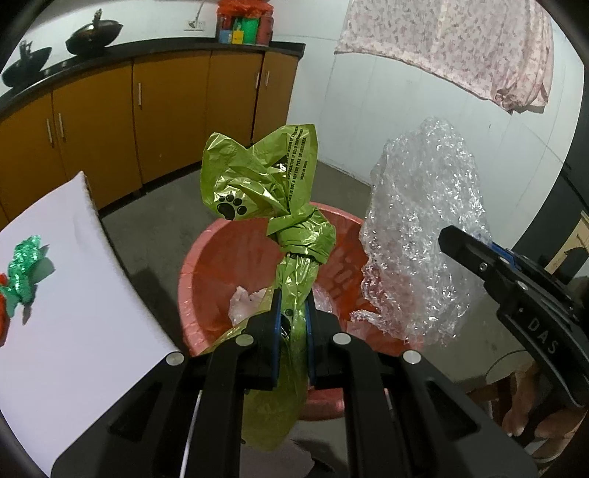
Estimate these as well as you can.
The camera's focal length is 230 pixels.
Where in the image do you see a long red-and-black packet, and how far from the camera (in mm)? no long red-and-black packet in this image
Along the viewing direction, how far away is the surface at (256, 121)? 1377 mm
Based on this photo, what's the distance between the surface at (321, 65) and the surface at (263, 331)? 1691 mm
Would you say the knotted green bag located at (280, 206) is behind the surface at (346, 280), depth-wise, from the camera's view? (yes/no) no
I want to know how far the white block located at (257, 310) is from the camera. not visible
